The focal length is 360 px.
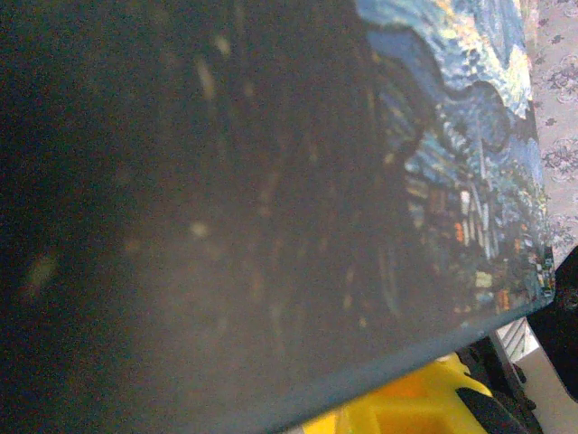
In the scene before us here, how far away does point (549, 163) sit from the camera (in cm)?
54.1

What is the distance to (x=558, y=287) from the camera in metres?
0.126

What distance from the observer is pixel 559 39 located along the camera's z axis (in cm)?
50.7

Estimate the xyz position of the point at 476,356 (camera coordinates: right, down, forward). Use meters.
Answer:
(0.073, 0.056, 0.140)

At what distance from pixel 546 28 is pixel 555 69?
0.061 metres

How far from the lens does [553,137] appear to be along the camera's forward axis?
1.745 ft

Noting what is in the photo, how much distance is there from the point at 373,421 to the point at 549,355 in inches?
4.10

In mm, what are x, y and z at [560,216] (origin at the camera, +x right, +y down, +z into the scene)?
(414, -2, 544)

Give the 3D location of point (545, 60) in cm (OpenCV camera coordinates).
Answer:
(37.5, -23.4, 52.1)

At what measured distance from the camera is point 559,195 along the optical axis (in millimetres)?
540

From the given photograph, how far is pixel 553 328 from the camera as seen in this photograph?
12.5 centimetres

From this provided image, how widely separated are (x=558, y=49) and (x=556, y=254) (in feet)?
1.011

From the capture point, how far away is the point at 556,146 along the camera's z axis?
532 millimetres

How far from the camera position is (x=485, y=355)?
14.2 centimetres

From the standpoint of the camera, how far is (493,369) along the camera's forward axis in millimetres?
138
